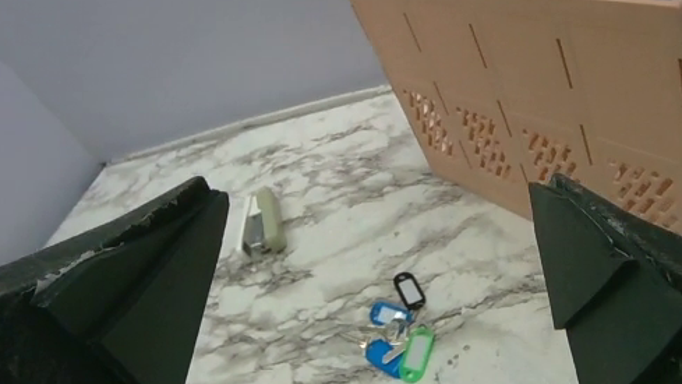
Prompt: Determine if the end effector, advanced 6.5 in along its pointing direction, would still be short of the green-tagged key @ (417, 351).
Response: no

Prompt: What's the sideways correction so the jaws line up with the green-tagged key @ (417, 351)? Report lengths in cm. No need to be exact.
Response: Maybe 2 cm right.

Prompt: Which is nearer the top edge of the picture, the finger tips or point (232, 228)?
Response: The finger tips are closer to the top edge than point (232, 228).

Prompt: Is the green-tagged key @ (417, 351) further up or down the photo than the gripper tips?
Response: The green-tagged key @ (417, 351) is further down in the photo.

